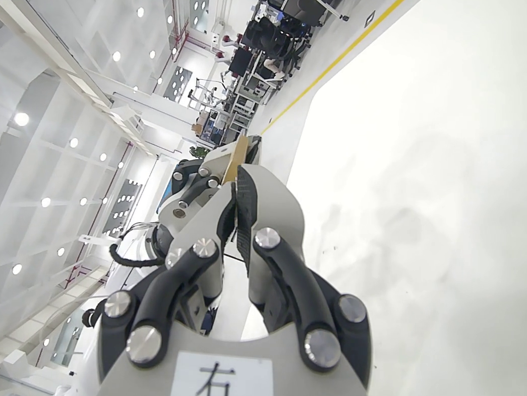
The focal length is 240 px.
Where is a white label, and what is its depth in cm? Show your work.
Pixel: (209, 385)
Endpoints: (173, 381), (273, 391)
Size in the image = sqrt((273 - 173)^2 + (391 - 381)^2) = 100 px
Real size ≈ 2.4 cm
Distance = focal length * real size / size in the image = 240 * 2.4 / 100 = 5.8 cm
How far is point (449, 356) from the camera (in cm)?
14.5
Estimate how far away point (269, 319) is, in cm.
8.9
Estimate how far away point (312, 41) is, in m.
3.73
